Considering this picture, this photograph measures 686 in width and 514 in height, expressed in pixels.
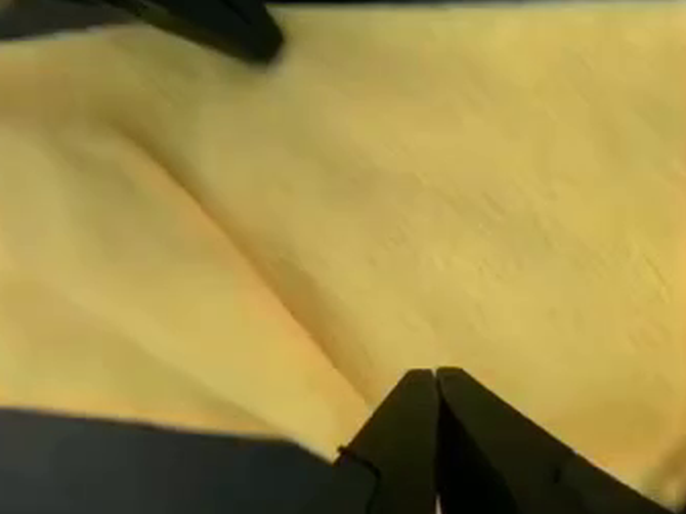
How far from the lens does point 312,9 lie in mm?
206

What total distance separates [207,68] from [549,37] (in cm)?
10.8

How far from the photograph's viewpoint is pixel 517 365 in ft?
0.560

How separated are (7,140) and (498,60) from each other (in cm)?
17.6

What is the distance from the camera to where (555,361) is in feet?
0.550

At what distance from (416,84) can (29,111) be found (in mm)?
148

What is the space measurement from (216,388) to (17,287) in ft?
0.288

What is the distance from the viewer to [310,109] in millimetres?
199

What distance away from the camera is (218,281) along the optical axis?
207mm

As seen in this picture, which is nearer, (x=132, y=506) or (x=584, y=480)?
(x=584, y=480)

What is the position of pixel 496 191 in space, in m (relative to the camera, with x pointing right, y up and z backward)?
(0.041, 0.018, -0.178)

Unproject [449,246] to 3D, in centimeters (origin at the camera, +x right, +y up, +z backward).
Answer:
(2.9, 0.3, -18.1)

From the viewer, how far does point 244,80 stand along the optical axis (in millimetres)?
210

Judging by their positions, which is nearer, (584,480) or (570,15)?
(584,480)

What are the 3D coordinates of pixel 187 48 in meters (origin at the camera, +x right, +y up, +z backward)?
(-0.051, 0.069, -0.222)

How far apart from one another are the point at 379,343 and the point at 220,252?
5.9 centimetres

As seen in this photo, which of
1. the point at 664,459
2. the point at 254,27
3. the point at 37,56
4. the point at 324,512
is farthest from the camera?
the point at 37,56

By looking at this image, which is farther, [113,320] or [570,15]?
[113,320]

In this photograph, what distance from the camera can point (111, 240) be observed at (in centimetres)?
22.0

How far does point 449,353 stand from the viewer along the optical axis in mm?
178

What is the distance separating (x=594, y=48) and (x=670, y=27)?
0.019 m

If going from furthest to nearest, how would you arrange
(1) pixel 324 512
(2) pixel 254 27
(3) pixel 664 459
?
(2) pixel 254 27, (3) pixel 664 459, (1) pixel 324 512

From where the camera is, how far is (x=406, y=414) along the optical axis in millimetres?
83
